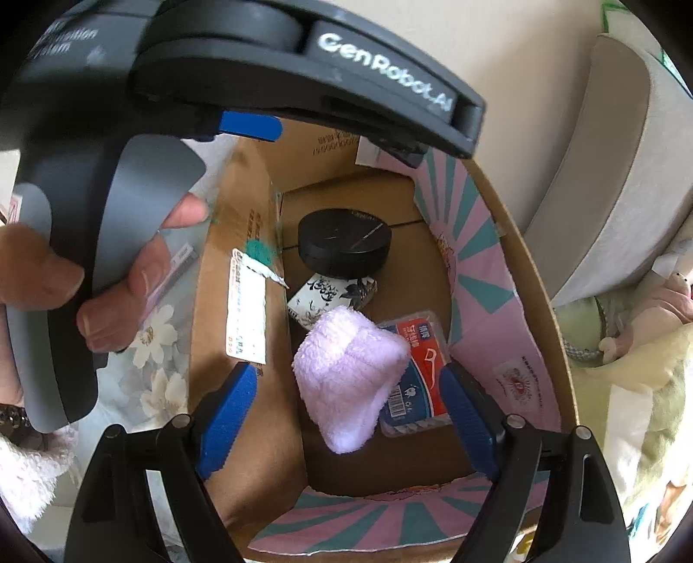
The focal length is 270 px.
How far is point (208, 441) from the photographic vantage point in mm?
65

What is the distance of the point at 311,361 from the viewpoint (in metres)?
0.141

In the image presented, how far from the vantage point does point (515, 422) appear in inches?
2.61

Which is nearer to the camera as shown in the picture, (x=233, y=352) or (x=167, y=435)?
(x=167, y=435)

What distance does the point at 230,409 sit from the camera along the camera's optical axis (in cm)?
8.5

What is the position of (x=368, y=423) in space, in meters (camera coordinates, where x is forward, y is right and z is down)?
(0.131, 0.011, 0.070)

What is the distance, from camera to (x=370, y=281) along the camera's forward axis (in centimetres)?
19.3

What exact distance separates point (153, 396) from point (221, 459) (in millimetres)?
211

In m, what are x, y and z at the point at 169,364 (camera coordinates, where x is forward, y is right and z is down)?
(0.215, -0.177, 0.071)

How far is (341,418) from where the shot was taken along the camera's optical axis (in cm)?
12.8

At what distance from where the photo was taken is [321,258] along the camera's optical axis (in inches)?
7.27

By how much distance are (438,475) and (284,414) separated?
0.370 ft

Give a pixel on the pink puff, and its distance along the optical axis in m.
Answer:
(350, 376), 0.133 m

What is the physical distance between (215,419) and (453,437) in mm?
150

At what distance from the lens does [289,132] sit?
8.50 inches

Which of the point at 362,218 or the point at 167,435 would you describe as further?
the point at 362,218

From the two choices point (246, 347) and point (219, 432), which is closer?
point (219, 432)

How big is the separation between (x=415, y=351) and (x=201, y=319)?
127mm
